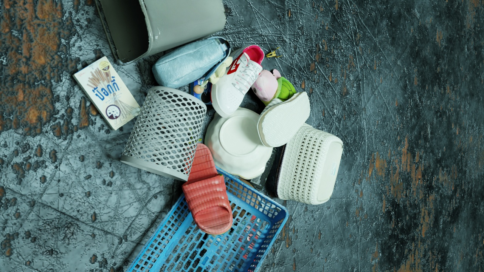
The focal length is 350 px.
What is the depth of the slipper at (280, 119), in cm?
94.7
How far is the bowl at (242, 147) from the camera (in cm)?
92.1
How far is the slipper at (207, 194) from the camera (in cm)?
84.5
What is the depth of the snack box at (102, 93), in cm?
79.2
